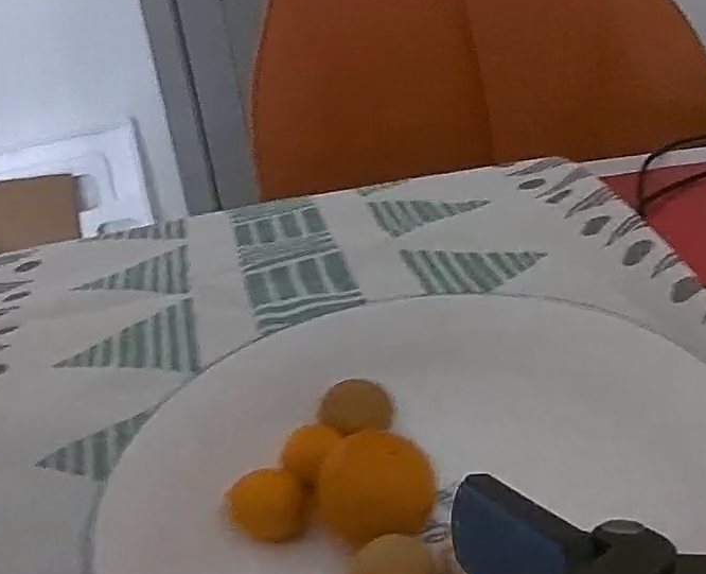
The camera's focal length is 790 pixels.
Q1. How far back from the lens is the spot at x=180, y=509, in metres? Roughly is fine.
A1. Around 0.24 metres.

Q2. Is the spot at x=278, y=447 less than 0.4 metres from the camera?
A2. yes

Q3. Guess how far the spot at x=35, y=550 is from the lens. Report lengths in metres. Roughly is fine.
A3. It's 0.25 metres away.

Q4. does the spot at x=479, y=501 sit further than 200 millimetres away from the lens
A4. no

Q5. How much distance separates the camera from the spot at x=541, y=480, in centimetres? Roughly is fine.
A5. The camera is 26 centimetres from the spot at x=541, y=480.

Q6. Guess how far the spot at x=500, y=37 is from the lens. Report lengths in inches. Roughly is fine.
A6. Close to 30 inches.

